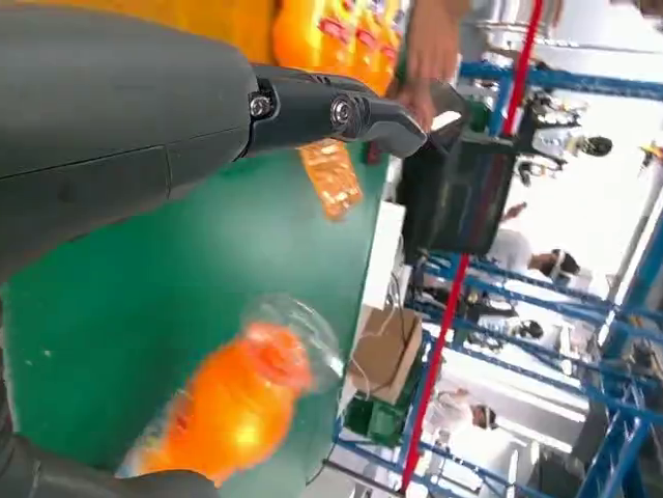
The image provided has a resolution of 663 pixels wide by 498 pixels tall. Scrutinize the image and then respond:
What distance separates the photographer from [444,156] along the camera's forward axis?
1070 mm

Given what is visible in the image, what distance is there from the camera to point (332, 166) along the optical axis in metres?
0.59

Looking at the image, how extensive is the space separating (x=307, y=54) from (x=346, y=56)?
0.06m

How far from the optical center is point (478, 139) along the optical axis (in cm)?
179.5

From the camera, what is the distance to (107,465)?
0.41m

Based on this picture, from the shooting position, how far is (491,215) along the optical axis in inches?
72.23

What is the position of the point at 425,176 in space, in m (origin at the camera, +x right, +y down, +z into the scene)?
(0.226, -0.175, 1.099)

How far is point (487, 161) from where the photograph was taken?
1788 millimetres

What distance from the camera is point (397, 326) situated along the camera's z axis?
1190 millimetres

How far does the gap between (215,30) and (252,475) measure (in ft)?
2.32

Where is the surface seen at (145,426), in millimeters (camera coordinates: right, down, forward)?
(-194, 185, 448)

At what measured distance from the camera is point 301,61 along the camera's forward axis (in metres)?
0.45

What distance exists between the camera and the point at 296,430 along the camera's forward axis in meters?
0.95

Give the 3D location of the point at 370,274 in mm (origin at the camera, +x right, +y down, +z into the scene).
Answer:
(92, 61, 1080)
